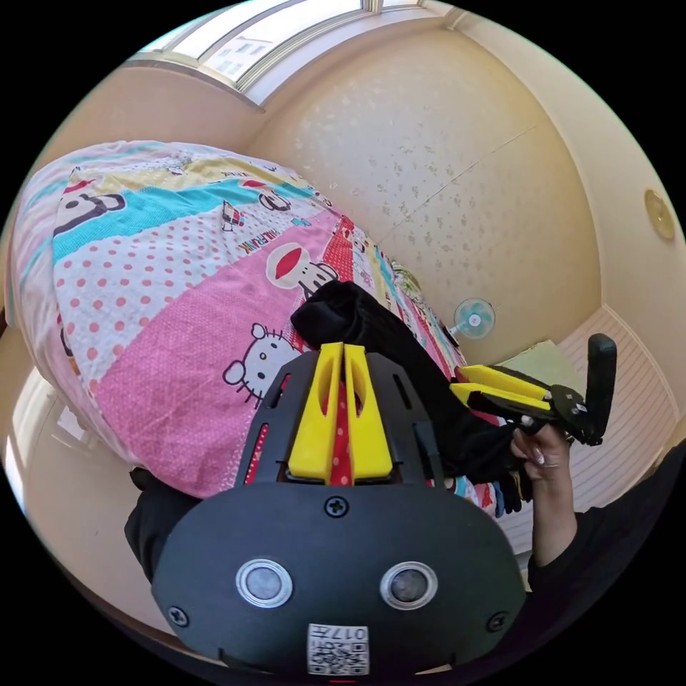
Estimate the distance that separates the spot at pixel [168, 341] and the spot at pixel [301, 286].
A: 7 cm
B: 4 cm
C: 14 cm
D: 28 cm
D
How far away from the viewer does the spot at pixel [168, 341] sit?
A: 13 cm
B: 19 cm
A
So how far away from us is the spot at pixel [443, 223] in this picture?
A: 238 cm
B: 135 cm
B
